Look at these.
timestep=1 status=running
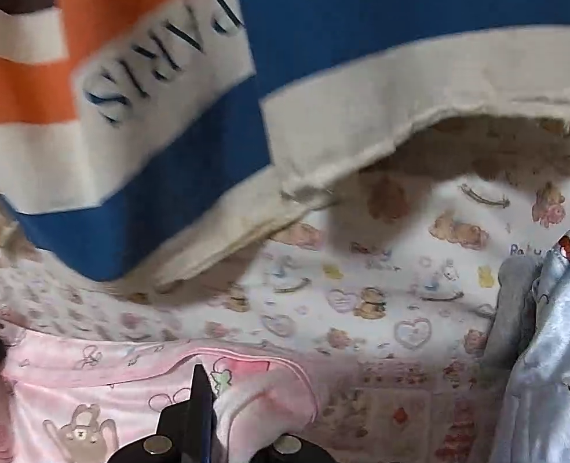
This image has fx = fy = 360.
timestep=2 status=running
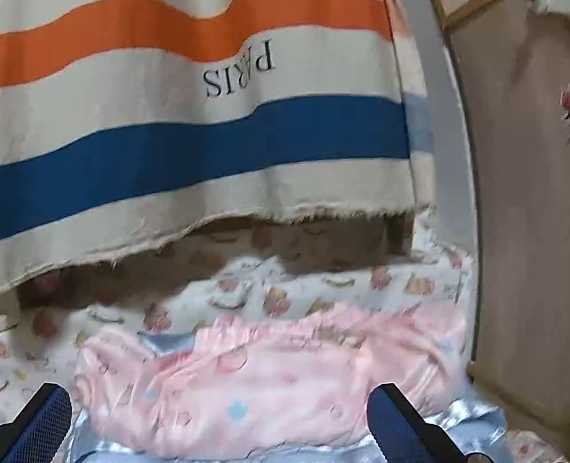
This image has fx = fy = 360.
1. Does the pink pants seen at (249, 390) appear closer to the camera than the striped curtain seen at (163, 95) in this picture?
yep
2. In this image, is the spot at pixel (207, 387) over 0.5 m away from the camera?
nope
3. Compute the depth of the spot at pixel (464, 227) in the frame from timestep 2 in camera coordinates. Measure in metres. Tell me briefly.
Its depth is about 0.464 m.
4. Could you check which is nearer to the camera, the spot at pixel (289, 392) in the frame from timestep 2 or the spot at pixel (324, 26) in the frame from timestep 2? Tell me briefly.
Closer: the spot at pixel (289, 392) in the frame from timestep 2
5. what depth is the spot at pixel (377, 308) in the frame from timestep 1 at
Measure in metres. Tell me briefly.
I'd say 0.298 m.
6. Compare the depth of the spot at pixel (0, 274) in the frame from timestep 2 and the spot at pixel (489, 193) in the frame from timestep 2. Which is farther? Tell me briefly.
My answer is the spot at pixel (489, 193) in the frame from timestep 2.
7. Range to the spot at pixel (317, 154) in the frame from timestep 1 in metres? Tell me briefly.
Estimated at 0.157 m.
